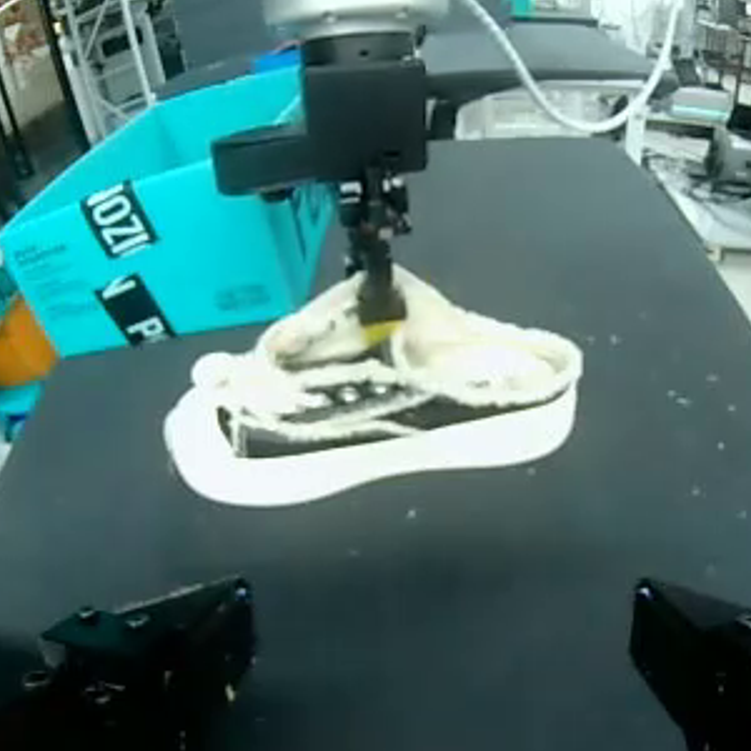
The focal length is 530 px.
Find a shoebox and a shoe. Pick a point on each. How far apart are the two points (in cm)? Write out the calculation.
Shoebox: at (133, 251), depth ≈ 38.1 cm
Shoe: at (334, 409), depth ≈ 27.8 cm
Offset across the image ≈ 24.1 cm
Depth offset = 38.1 − 27.8 = 10.3 cm
Straight-line distance = √(offset across the image² + depth offset²) = √(24.1² + 10.3²) = 26.2 cm
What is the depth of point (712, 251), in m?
1.704
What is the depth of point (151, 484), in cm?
34.1
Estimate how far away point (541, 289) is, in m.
0.446
